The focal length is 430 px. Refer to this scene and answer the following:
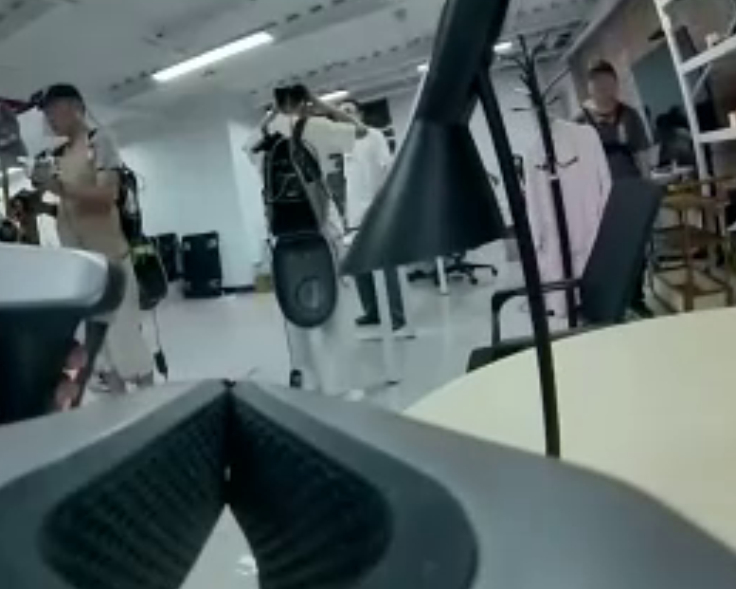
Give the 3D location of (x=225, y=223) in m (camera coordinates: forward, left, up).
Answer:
(4.728, 1.619, 0.787)

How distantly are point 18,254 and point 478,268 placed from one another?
16.561 ft

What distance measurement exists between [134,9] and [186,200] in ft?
8.052

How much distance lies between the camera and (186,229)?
480.4 cm

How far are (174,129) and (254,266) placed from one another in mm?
1909

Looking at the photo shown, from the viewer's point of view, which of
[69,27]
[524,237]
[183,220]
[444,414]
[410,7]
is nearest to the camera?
[524,237]

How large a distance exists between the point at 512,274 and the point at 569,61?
10.355ft

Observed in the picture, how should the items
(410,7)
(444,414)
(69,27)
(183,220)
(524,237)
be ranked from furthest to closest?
(183,220)
(410,7)
(69,27)
(444,414)
(524,237)

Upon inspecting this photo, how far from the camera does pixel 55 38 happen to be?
2556 mm

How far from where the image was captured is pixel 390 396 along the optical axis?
245.6cm

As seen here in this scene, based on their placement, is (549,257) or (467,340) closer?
(549,257)

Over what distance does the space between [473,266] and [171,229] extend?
3561mm

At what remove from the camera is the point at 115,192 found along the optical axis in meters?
1.888

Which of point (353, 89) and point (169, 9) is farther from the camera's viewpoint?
point (353, 89)

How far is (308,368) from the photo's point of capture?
7.626 ft

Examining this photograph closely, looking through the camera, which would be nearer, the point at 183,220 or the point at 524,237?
the point at 524,237

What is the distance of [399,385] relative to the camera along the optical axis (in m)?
2.574

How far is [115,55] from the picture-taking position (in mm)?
3271

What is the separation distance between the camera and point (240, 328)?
3.986m

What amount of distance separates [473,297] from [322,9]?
3070mm

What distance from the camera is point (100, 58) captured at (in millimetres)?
3222

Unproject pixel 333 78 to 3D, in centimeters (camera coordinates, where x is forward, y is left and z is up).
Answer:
(479.9, 31.5, 259.5)

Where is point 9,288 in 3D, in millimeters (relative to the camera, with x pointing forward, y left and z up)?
(140, 146, -6)
